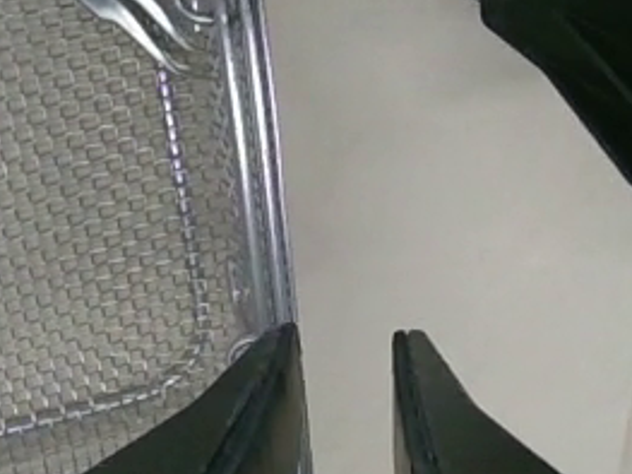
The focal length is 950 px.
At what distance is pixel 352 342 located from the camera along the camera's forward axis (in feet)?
1.20

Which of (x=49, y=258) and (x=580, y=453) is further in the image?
(x=580, y=453)

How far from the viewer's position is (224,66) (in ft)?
0.80

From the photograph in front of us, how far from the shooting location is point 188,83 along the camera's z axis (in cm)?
30.7

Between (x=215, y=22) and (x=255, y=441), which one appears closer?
(x=255, y=441)

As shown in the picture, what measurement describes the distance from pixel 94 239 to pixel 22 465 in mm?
91

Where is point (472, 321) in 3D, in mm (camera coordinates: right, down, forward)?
(64, 34, 380)

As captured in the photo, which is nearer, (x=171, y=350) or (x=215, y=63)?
(x=215, y=63)

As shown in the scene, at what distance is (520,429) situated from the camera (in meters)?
0.41

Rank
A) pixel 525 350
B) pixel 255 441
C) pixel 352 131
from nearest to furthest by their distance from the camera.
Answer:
pixel 255 441 < pixel 352 131 < pixel 525 350

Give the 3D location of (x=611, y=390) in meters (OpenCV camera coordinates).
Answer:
(0.134, 0.070, 0.419)

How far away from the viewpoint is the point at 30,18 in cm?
28.7

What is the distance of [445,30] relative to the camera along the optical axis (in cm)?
32.7

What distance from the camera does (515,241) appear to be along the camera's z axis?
1.216ft

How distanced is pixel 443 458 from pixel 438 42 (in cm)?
25.5

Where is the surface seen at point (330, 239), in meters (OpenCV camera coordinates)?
(0.006, 0.001, 0.346)

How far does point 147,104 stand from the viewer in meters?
0.31

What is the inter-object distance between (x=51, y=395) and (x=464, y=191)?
16.6 centimetres

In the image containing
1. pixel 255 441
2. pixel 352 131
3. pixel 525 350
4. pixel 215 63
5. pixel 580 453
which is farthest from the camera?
pixel 580 453

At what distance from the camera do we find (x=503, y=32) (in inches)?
10.31

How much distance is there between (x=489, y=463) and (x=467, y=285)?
287 millimetres

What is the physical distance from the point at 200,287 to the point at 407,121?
9.4 centimetres

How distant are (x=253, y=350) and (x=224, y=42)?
0.418 ft
